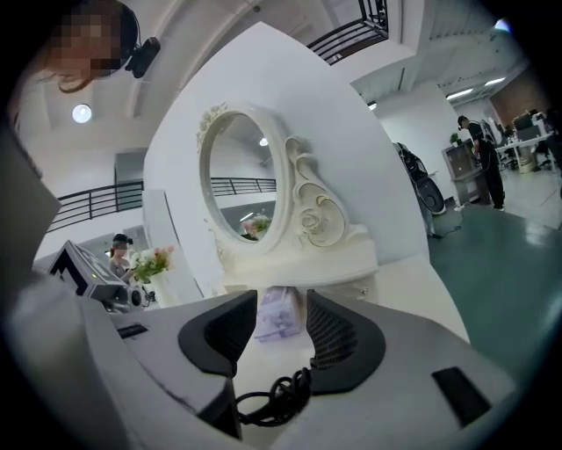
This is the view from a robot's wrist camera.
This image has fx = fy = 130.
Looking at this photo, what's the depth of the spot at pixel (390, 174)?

Seen from the camera, the spot at pixel (390, 174) lies at a depth of 254 millimetres.

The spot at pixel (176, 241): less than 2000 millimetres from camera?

Yes.

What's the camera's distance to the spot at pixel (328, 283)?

The range from the camera to the spot at pixel (328, 283) is 218 millimetres.

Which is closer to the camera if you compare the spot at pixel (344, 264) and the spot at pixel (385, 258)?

Of the spot at pixel (344, 264) and the spot at pixel (385, 258), the one in front from the camera's view is the spot at pixel (344, 264).

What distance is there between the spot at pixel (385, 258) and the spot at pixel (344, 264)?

Straight-line distance, the spot at pixel (385, 258) to the spot at pixel (344, 264): 169 millimetres.

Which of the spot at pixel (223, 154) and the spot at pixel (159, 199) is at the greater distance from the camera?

In this photo, of the spot at pixel (223, 154) and the spot at pixel (159, 199), the more distant one is the spot at pixel (159, 199).

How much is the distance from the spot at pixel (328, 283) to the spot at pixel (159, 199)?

The direct distance between the spot at pixel (328, 283) and the spot at pixel (159, 199) works out to 1704 millimetres.

